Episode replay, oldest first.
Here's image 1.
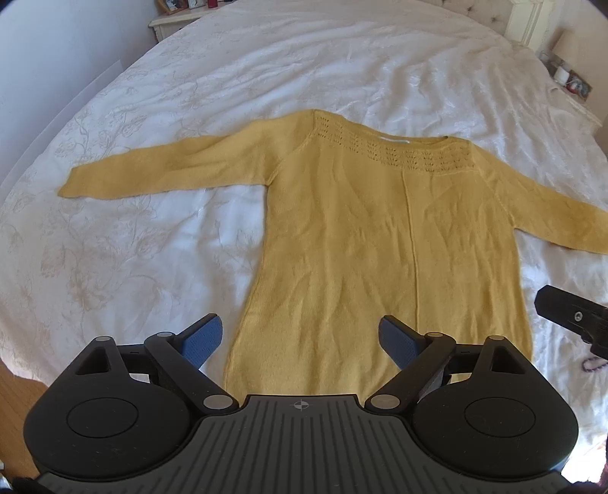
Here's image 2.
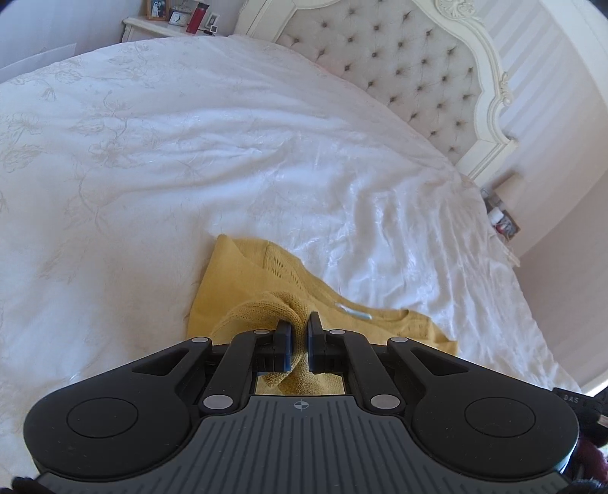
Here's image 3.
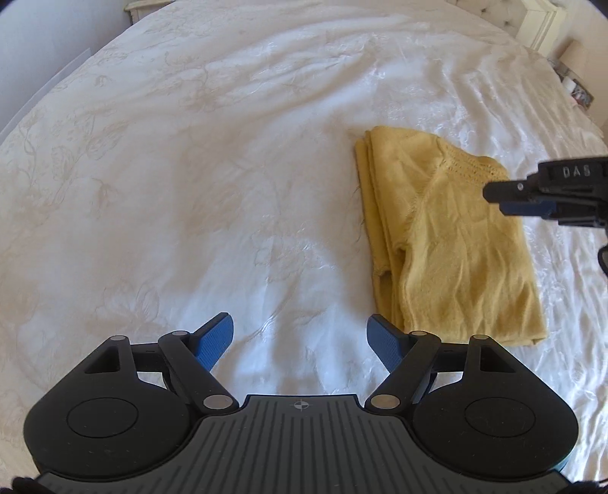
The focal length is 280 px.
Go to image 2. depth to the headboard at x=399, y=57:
46.4 inches
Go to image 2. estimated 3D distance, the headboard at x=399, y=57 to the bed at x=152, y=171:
57.2 inches
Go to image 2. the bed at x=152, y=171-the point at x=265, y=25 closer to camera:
the bed at x=152, y=171
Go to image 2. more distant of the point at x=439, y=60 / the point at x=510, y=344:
the point at x=439, y=60
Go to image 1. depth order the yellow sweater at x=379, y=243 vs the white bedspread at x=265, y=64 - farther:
the white bedspread
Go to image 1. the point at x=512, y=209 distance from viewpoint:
15.1 inches
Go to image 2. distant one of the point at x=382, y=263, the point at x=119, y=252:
the point at x=382, y=263
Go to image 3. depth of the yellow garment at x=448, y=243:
9.9 inches
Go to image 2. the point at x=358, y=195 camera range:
23.6 inches
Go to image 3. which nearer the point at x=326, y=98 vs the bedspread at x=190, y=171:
the bedspread at x=190, y=171
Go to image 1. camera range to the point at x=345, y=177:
15.8 inches
